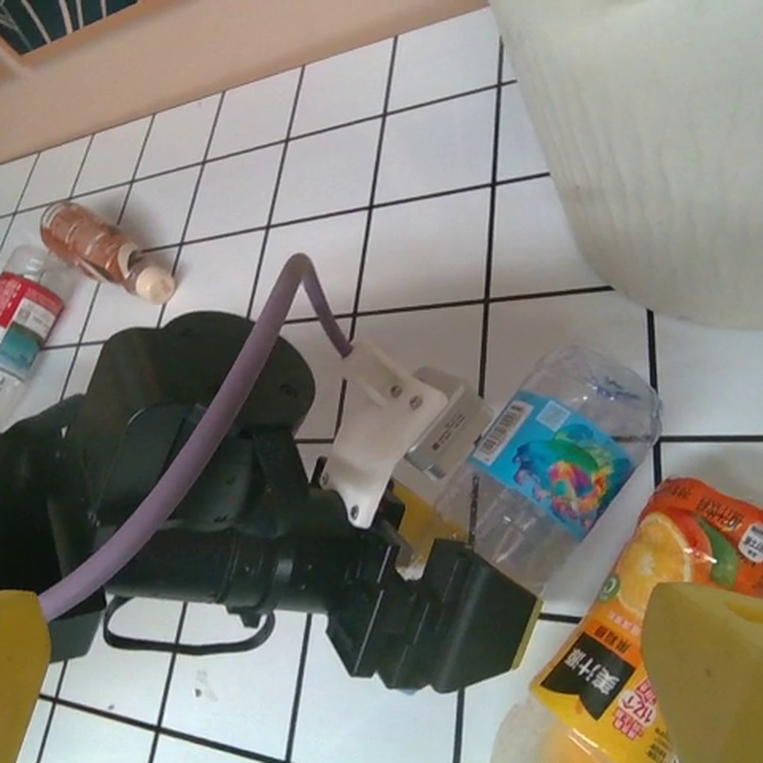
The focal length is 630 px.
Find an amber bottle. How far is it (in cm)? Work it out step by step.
Location: (99, 242)
Edge pixels: (93, 277), (120, 233)
Span in the image = sqrt((120 - 93)^2 + (277 - 233)^2) = 52 px
True span: about 4.9 cm
Depth = focal length * true span / span in the image = 630 * 4.9 / 52 = 59.4 cm
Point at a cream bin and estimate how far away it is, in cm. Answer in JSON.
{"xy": [679, 143], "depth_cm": 23.3}
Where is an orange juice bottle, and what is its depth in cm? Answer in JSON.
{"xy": [615, 652], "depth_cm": 26.6}
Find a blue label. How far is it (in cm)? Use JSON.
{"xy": [560, 461], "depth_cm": 29.2}
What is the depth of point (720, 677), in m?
0.07
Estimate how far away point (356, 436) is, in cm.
28.6
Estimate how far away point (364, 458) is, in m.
0.28
